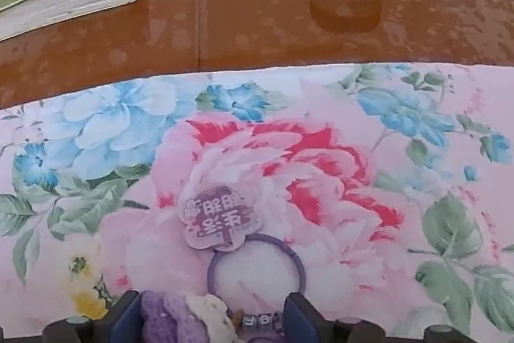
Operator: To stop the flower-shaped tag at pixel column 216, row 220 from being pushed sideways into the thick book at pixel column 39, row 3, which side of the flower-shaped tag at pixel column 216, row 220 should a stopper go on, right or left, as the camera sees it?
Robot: left
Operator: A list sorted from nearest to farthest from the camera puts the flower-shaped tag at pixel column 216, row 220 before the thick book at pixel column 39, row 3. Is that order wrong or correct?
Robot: correct
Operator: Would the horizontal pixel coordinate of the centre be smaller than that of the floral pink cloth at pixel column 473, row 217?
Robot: yes
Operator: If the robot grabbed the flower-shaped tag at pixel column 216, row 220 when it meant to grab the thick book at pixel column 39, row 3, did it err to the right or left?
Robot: right
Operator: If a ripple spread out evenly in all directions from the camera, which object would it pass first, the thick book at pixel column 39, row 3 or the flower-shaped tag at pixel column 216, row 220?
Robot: the flower-shaped tag
